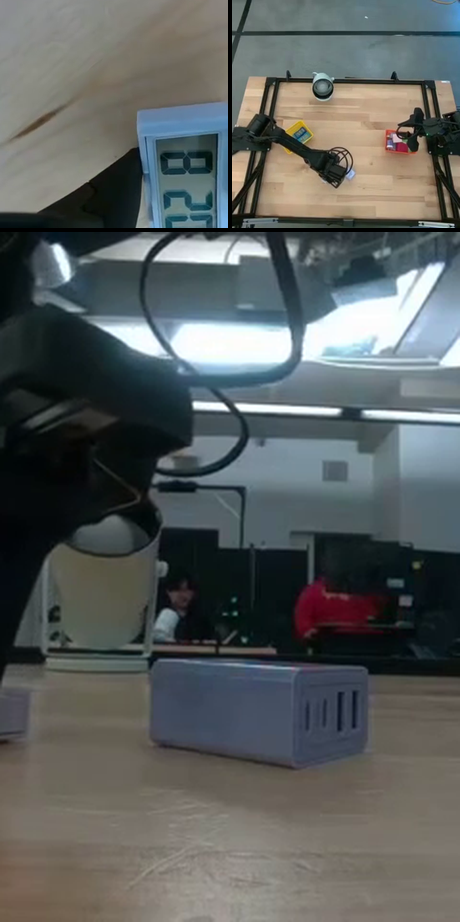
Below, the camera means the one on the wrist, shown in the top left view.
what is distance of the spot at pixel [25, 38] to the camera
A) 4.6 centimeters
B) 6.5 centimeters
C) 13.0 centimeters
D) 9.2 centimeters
D)
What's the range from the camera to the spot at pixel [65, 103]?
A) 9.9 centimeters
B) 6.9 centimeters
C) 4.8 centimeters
A)
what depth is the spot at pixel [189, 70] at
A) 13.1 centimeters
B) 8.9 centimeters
B)
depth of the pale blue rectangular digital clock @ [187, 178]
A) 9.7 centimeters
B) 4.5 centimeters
A)
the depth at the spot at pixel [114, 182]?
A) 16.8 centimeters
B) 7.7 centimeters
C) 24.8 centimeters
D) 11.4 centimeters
B)
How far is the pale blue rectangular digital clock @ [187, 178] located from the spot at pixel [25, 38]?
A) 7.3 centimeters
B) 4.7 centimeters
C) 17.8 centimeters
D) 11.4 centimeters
A)
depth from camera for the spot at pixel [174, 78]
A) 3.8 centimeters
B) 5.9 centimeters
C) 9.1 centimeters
C)
